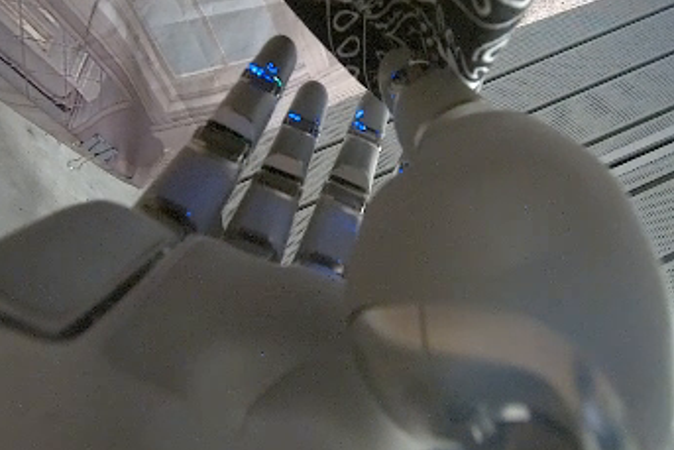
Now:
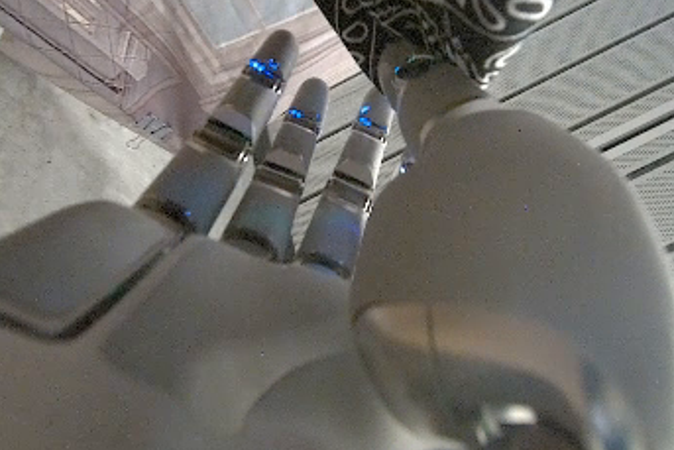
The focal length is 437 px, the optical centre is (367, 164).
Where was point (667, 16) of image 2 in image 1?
[583, 89]
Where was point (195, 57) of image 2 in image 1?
[152, 84]
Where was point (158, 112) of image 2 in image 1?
[105, 135]
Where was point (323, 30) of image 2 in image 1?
hidden
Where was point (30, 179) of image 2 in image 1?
out of view
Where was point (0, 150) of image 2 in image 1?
out of view
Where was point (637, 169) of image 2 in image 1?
hidden
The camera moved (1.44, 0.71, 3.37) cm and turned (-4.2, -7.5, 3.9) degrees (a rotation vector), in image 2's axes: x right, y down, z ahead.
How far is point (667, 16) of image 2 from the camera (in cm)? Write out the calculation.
Match in image 1: (583, 89)
Lens distortion: small, but non-square pixels can throw off triangulation
Estimated depth ≈ 139.7 cm
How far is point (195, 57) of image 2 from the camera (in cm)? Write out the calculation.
Match in image 1: (152, 84)
Lens distortion: small, but non-square pixels can throw off triangulation
Estimated depth ≈ 65.8 cm
